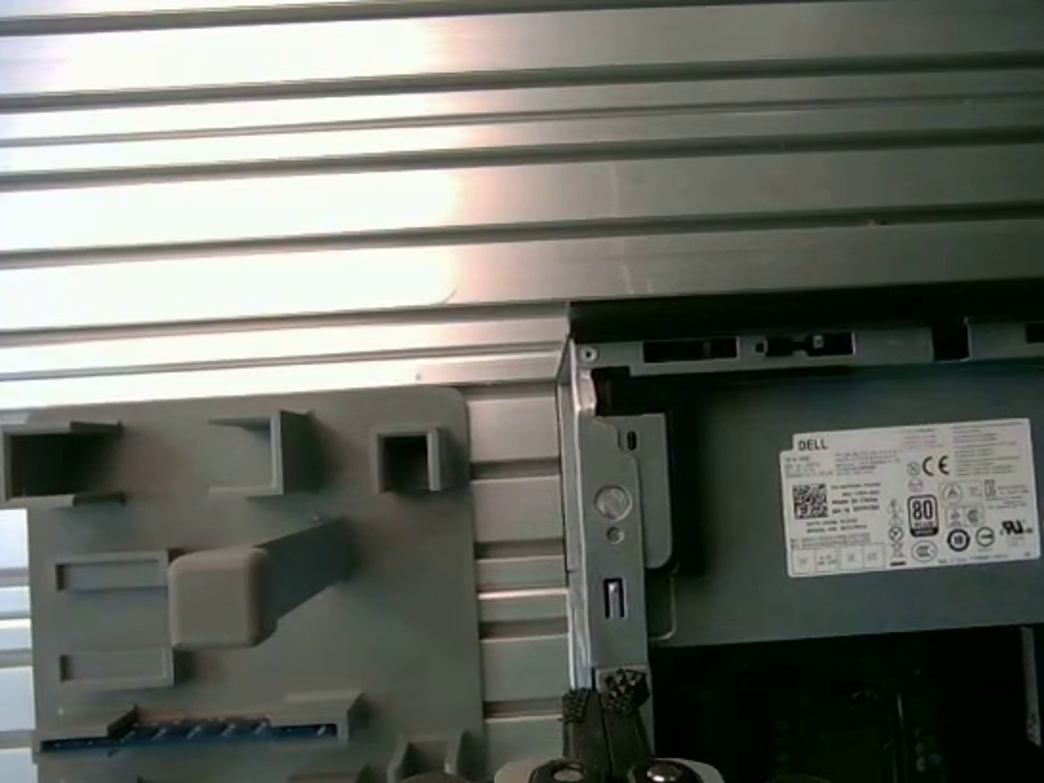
Quick check: the white fine-print sticker @ [922, 495] wider than 100 mm?
Answer:
No.
Along whichever side is longest, how long is the white fine-print sticker @ [922, 495]?
Answer:
76 mm.
